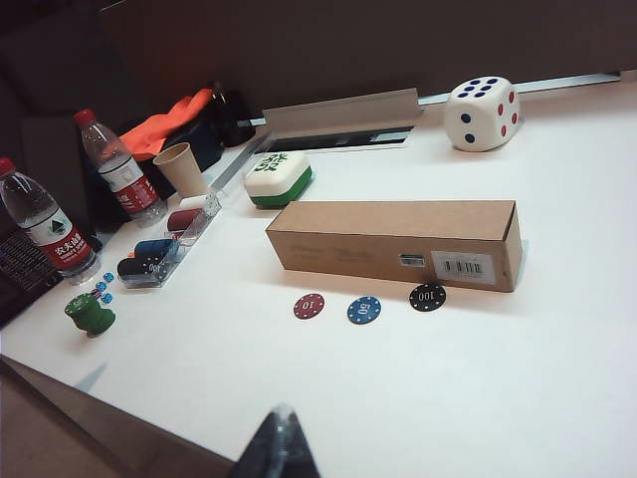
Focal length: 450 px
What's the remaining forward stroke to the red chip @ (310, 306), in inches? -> 13.9 in
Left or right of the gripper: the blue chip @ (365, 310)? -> right
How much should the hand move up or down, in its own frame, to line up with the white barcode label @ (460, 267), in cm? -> 18.4 cm down
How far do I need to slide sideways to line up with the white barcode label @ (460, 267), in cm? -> 14.0 cm right
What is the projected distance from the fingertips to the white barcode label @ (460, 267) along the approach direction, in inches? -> 12.5 in
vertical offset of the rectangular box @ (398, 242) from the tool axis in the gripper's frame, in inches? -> 6.8 in down
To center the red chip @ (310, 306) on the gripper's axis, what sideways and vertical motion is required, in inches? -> 0.6 in left, then 10.6 in down
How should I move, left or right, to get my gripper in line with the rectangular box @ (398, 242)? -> right
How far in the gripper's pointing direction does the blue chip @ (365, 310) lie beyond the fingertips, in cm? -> 32.1 cm
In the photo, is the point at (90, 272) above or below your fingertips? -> above
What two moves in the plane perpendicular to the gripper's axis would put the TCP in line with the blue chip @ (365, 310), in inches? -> 1.9 in right, then 9.7 in down
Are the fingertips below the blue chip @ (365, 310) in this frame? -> yes
